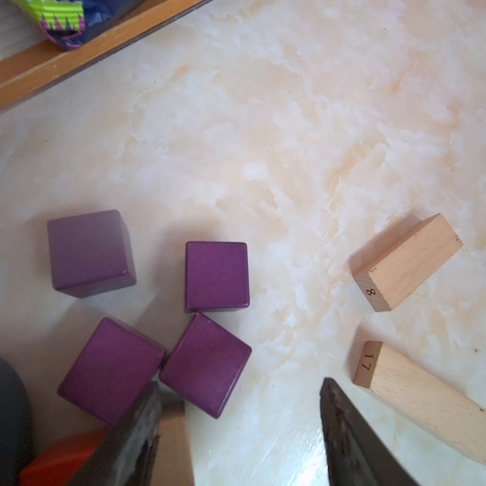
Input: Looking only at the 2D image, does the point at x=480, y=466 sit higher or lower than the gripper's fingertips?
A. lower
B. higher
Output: A. lower
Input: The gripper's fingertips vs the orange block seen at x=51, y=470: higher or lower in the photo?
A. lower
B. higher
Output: B. higher
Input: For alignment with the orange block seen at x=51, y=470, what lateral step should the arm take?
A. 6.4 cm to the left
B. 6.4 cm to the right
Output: A. 6.4 cm to the left
